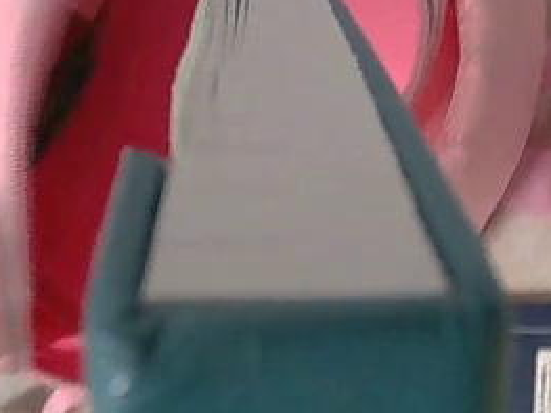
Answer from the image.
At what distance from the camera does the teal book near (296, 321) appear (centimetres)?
4.1 cm.
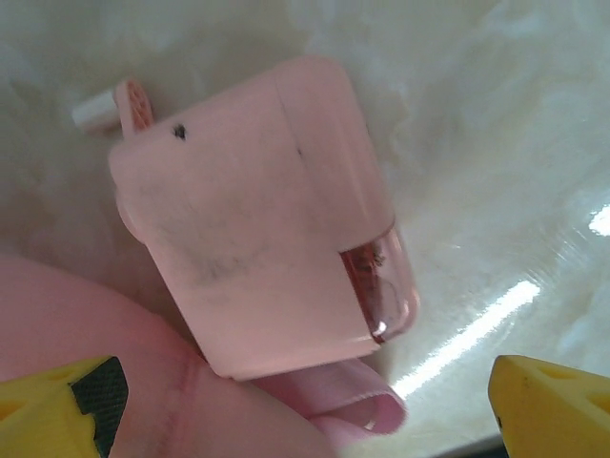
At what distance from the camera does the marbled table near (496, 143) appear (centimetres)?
12.9 cm.
